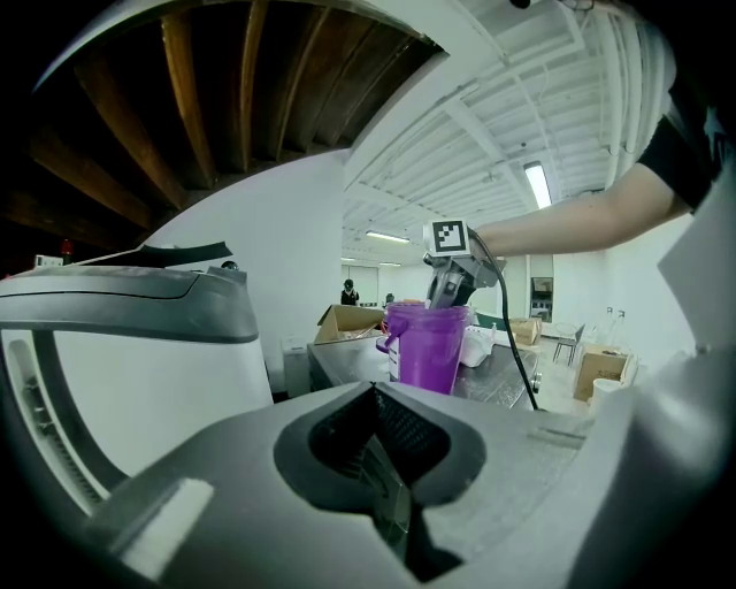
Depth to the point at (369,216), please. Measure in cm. Around 337.2 cm.
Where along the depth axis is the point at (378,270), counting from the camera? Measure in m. Around 5.469 m.
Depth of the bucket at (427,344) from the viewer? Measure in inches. Around 10.5 in.
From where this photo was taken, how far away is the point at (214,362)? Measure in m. Around 0.161 m.
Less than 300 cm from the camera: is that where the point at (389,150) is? Yes.
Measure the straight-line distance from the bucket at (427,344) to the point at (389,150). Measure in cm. Around 180.7 cm.
